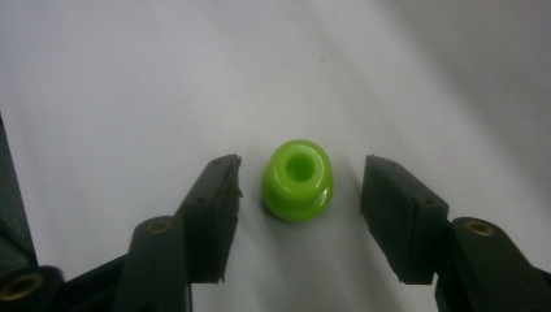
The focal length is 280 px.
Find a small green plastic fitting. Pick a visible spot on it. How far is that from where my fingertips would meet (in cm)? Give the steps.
Where the fingertips would meet: at (297, 172), depth ~ 11.2 cm
Small green plastic fitting: at (296, 180), depth ~ 10.0 cm
Ahead = object depth - fingertip depth = 10.0 - 11.2 = -1.2 cm
Right of the fingertips ~ -0.1 cm
Down from the fingertips ~ 0.2 cm
Distance = sqrt(ahead**2 + right**2 + down**2) = sqrt((-1.2)**2 + (-0.1)**2 + 0.2**2) = 1.2 cm
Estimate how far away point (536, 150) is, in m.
0.113
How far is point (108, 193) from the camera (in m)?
0.119
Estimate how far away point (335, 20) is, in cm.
13.4
